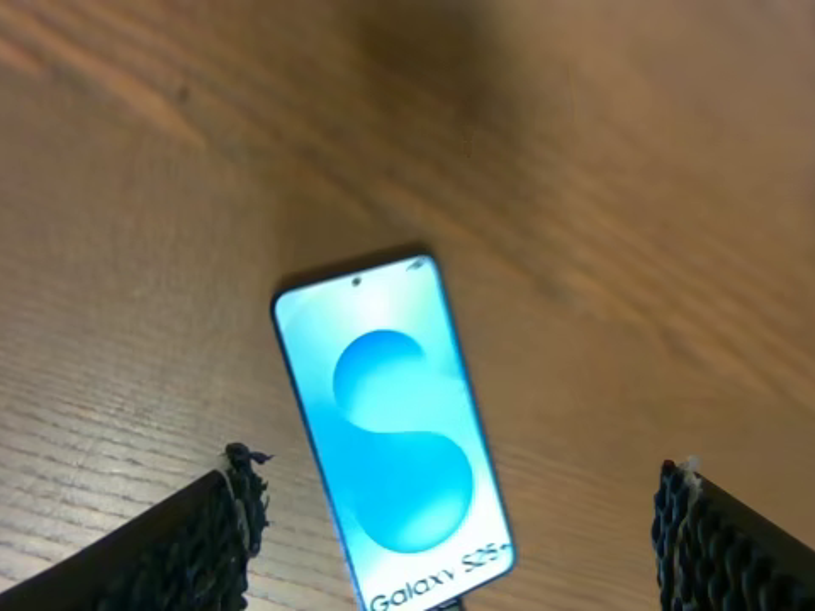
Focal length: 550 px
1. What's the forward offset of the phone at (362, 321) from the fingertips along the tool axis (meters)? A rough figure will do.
0.14 metres
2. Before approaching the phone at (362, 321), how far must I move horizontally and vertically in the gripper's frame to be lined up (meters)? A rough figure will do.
left: 0.04 metres, then down: 0.04 metres
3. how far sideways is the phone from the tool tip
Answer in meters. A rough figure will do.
left: 0.04 metres
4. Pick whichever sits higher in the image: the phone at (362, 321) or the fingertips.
the phone at (362, 321)
